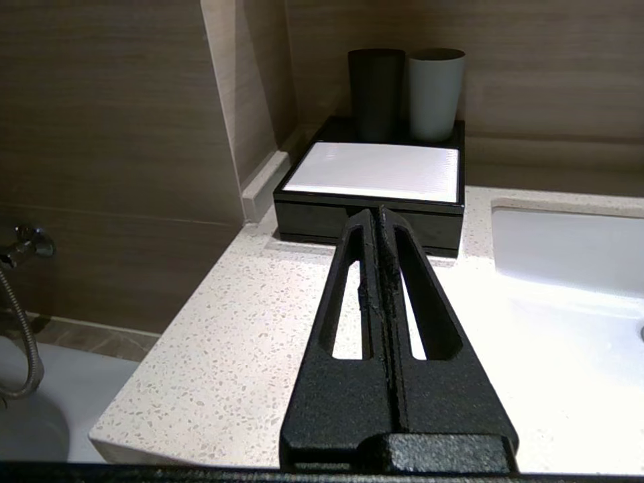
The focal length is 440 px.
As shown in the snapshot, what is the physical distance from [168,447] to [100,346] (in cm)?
54.4

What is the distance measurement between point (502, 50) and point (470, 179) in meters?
0.179

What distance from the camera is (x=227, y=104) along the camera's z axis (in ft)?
1.662

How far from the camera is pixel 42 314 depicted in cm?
88.3

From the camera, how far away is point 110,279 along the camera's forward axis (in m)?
0.749

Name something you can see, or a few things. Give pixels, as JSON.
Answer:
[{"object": "box", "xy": [424, 227]}]

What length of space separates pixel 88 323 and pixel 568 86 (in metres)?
0.907

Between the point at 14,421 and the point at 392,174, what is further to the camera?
the point at 14,421

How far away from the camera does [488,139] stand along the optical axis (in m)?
0.659

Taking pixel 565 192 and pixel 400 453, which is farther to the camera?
pixel 565 192

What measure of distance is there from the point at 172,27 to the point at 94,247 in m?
0.402

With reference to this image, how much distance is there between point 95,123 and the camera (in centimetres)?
56.2

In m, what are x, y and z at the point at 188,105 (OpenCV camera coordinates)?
(-0.153, -0.155, 0.507)

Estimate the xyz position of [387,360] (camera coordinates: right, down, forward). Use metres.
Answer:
(0.013, 0.023, 0.083)

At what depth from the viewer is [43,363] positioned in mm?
741

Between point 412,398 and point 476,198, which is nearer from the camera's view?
point 412,398

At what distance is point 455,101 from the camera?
0.581 meters

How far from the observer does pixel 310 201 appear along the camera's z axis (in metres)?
0.501
